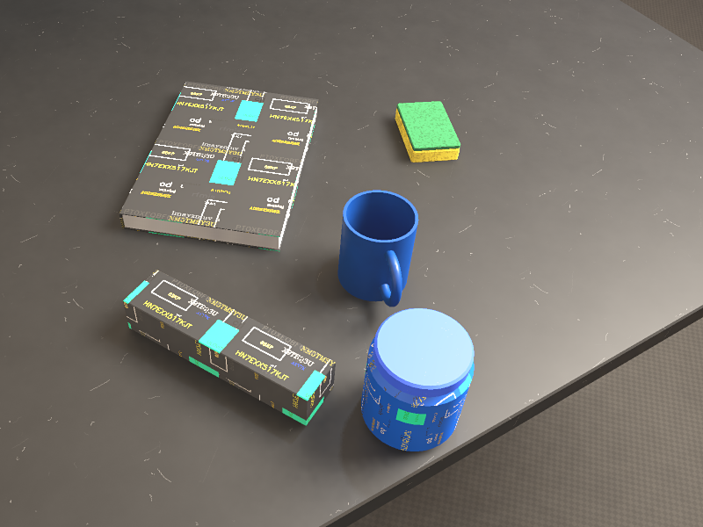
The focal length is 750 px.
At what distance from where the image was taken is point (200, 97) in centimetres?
92.6

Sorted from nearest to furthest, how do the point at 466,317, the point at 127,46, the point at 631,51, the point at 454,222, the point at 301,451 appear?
the point at 301,451
the point at 466,317
the point at 454,222
the point at 127,46
the point at 631,51

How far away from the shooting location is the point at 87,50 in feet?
3.342

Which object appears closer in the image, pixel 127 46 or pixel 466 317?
pixel 466 317

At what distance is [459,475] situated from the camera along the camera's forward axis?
1511 millimetres

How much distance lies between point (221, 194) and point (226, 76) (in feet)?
0.851

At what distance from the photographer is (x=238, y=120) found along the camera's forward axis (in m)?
0.900

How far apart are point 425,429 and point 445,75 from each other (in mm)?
591

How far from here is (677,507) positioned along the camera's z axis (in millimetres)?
1498

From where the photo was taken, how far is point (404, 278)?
751 mm

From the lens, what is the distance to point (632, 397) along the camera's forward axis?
1.671 meters

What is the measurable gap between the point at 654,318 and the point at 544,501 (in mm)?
837

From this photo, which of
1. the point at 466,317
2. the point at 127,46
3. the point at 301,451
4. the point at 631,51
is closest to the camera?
the point at 301,451

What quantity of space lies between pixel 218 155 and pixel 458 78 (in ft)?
1.232

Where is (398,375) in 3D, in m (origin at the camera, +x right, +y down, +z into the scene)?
(0.036, 0.086, 0.575)

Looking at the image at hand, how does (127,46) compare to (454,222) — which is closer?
(454,222)

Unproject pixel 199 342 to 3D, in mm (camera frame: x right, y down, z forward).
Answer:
(-133, 69, 654)

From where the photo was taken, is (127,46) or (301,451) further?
(127,46)

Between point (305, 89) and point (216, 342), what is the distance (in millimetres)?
458

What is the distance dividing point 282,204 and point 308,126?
14.2cm

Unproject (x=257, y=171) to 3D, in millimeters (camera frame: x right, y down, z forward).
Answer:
(-105, -103, 840)

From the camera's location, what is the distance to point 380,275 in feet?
2.372

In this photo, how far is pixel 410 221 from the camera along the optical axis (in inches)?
28.92
